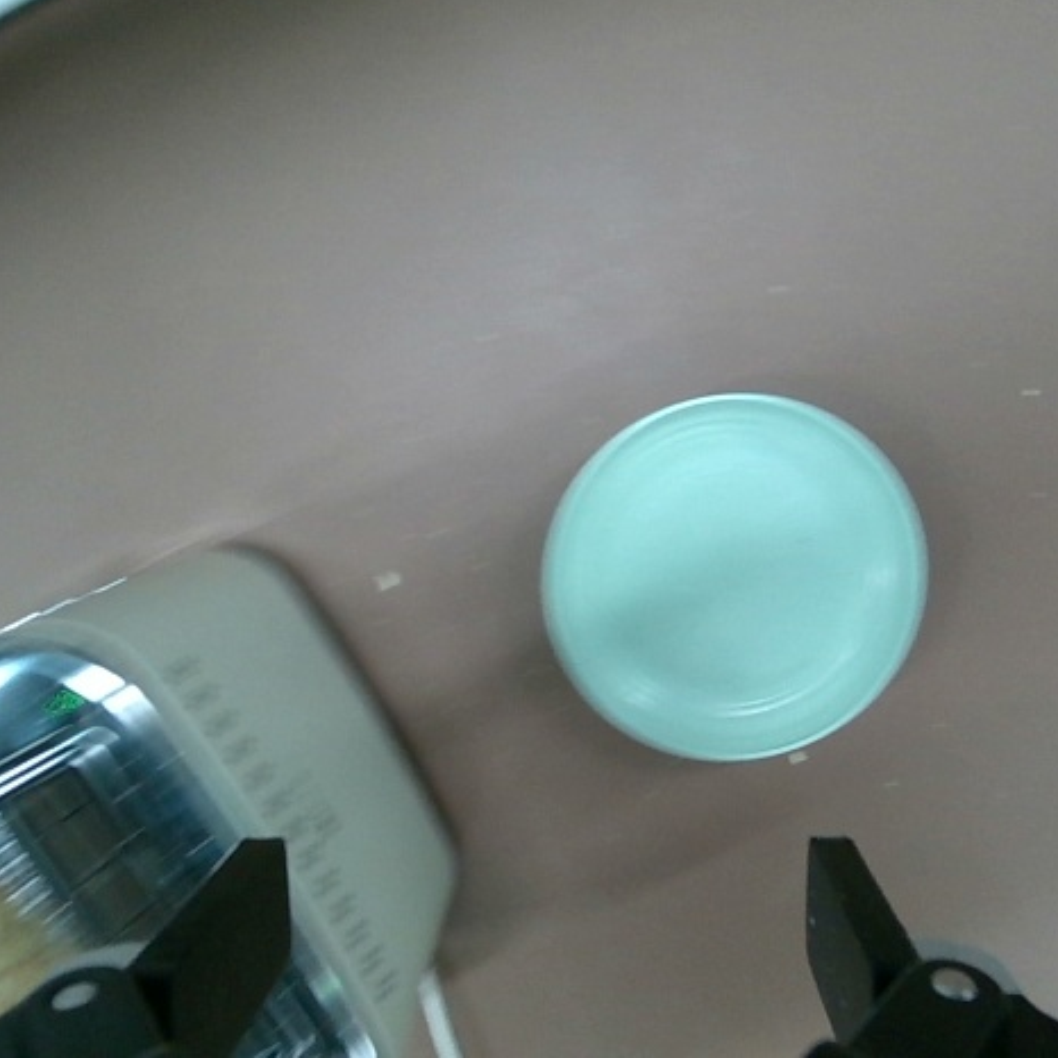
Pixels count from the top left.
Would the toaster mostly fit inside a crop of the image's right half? no
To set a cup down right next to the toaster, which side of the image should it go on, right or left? left
